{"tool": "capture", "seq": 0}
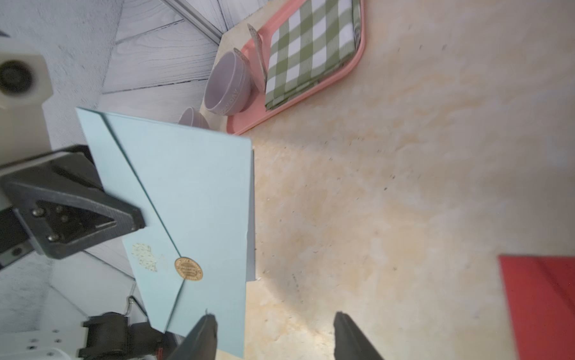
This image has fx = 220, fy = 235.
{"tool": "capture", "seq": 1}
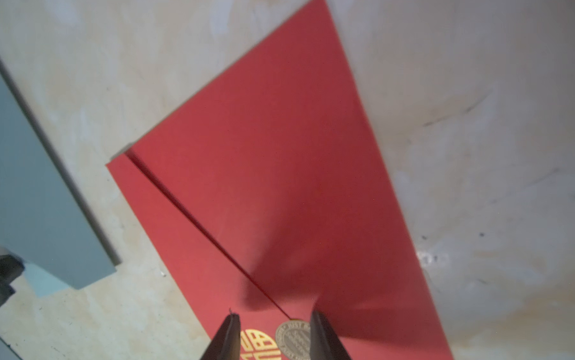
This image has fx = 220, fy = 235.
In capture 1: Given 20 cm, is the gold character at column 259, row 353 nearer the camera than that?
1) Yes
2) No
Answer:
1
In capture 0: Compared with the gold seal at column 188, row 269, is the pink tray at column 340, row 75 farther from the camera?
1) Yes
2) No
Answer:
1
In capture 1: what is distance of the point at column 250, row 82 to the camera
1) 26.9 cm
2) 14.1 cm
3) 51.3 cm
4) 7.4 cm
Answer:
4
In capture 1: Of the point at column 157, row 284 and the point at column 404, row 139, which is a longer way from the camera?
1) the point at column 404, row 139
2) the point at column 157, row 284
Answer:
2
